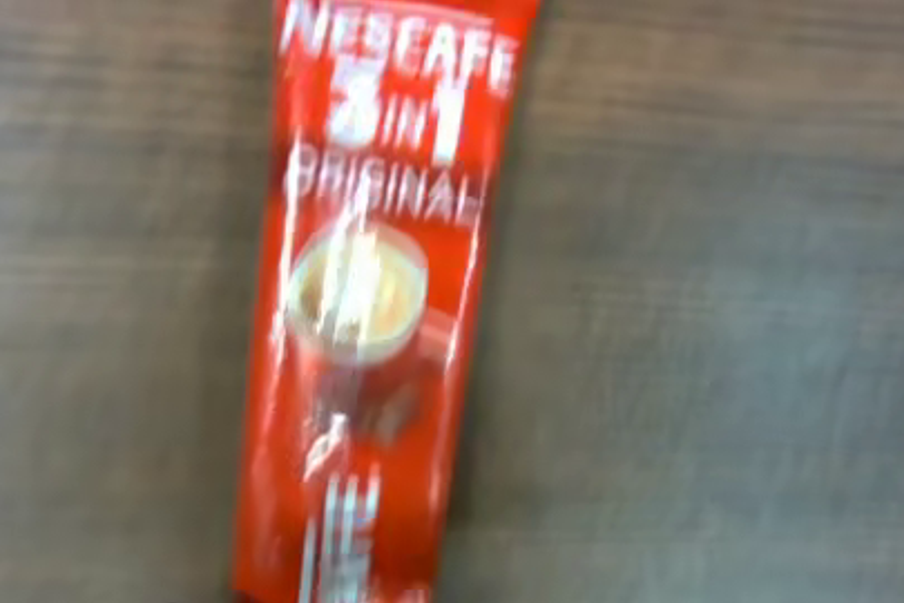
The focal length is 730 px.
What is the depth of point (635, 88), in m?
0.107
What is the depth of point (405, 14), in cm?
9.2
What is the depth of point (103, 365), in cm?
10.2
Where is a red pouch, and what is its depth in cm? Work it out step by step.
Position in the image: (400, 50)
Edge pixels: (250, 374), (463, 390)
Span in pixels = √((463 - 250)² + (390 - 374)²) = 214 px
Actual span ≈ 2.9 cm
Depth = focal length × actual span / span in pixels = 730 × 2.9 / 214 = 9.9 cm
